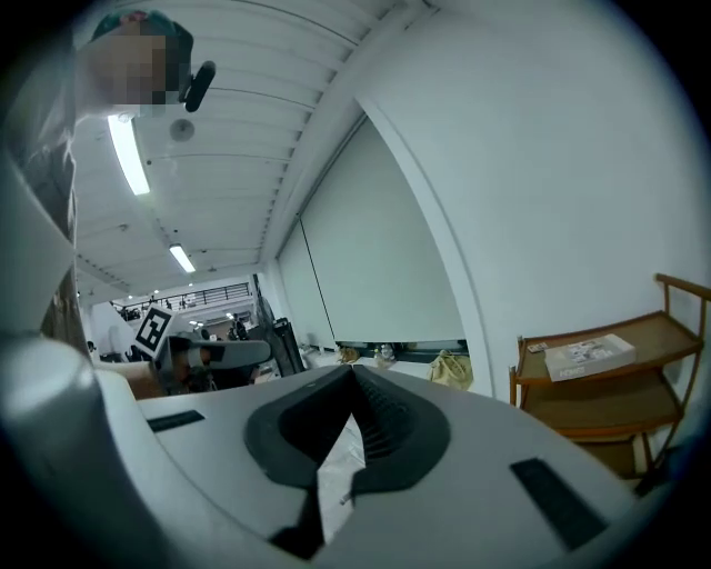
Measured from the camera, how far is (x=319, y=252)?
87.89 inches

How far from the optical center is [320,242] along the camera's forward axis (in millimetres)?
2178

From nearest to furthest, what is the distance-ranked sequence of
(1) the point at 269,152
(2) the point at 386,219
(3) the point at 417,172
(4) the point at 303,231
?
(3) the point at 417,172
(2) the point at 386,219
(1) the point at 269,152
(4) the point at 303,231

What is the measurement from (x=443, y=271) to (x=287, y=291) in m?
3.465

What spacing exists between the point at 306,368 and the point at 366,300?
7.606 ft

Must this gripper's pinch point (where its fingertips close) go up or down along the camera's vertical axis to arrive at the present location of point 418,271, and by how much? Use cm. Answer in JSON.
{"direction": "up", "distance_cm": 11.9}

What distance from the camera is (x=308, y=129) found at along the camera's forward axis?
144.9cm

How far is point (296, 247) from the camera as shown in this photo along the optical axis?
2891 mm

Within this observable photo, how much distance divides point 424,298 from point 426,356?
23.44 inches

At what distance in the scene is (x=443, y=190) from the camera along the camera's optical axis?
735 millimetres

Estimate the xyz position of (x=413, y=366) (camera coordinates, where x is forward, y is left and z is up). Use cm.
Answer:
(133.3, -52.9, -74.8)

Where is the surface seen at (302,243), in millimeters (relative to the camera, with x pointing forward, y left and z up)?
(2642, 828, 606)

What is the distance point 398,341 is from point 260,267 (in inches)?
174.57

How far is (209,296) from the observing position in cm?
501.1

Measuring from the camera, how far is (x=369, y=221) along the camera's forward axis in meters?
1.430

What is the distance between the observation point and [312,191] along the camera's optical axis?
2.106 metres

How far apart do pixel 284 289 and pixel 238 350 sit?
406.7 centimetres

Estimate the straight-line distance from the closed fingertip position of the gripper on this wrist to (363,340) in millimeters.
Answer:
1762

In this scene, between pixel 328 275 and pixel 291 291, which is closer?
pixel 328 275

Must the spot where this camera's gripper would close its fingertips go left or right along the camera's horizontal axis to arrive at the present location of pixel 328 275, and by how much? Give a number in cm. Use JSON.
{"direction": "left", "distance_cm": 31.6}

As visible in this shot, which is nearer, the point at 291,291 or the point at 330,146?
the point at 330,146

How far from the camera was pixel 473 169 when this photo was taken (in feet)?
1.947

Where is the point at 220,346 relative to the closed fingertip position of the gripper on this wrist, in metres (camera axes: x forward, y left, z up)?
(0.050, 0.146, -0.022)

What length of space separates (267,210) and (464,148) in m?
2.965

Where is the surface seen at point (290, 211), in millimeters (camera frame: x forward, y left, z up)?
(2432, 985, 1087)

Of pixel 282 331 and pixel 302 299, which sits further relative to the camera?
pixel 302 299

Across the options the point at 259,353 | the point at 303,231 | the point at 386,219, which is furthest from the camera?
the point at 303,231
